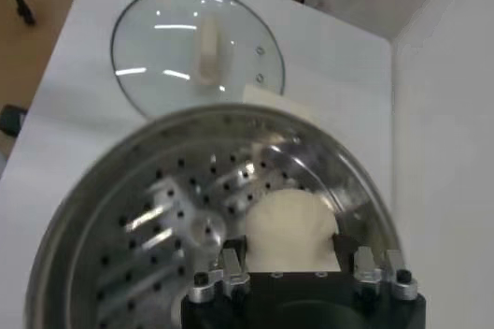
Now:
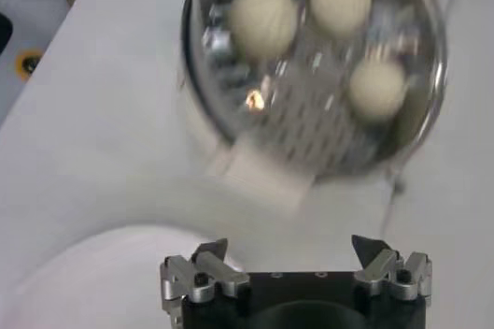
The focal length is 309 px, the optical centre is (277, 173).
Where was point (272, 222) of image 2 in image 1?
out of view
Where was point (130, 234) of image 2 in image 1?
out of view
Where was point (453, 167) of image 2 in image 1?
[449, 296]
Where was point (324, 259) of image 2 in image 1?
out of view
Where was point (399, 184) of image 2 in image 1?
hidden
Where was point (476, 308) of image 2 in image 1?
out of view
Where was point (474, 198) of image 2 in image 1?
out of view
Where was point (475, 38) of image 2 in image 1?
[429, 130]
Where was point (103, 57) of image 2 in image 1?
[10, 314]
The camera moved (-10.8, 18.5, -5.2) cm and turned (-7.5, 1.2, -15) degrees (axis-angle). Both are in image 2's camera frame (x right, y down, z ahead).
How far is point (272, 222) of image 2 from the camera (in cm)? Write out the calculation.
In image 1: out of view, so can't triangulate
Depth by eye ≈ 49.5 cm
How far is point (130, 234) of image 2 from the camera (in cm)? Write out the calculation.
In image 1: out of view, so can't triangulate
Depth by eye ≈ 39.0 cm
